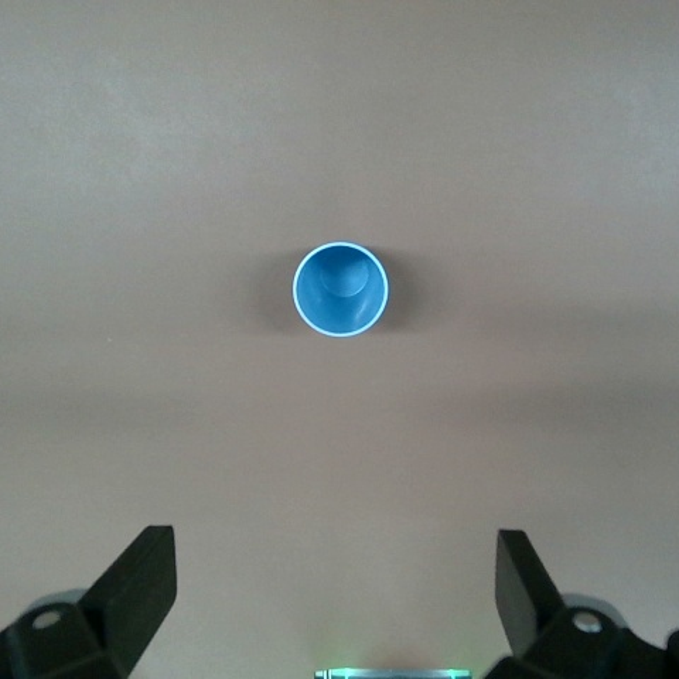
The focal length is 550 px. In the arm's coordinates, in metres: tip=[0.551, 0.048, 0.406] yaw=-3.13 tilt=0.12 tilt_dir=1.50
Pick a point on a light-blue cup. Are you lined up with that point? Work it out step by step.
Light-blue cup: at (340, 289)
Going straight down, the gripper lands at: (363, 329)
Error right in the image ≈ -0.026 m
Error up in the image ≈ 0.020 m
Image right, in the arm's axes = (cos(yaw), sin(yaw)) = (cos(-3.13), sin(-3.13)) = (-1.000, -0.012)
Image up, in the arm's axes = (-sin(yaw), cos(yaw)) = (0.012, -1.000)
Move = error right · image right + error up · image up = -0.026 · (-1.000, -0.012) + 0.020 · (0.012, -1.000) = (0.026, -0.020) m
New position = tip + move = (0.551, 0.048) + (0.026, -0.020) = (0.577, 0.028) m
Length of the move = √(0.026² + (-0.020)²) = 0.033 m
Lined up (within 0.02 m)? 0.033 ≥ 0.02, so no
